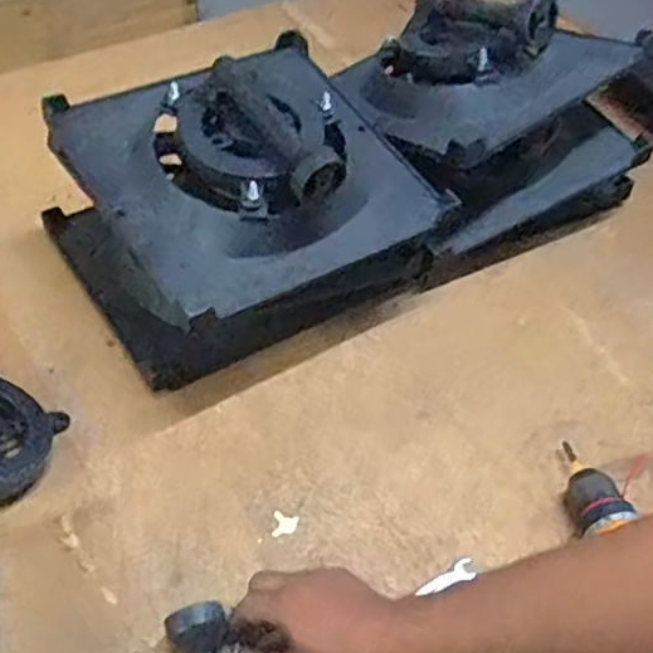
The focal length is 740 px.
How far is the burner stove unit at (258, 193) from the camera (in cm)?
71.1
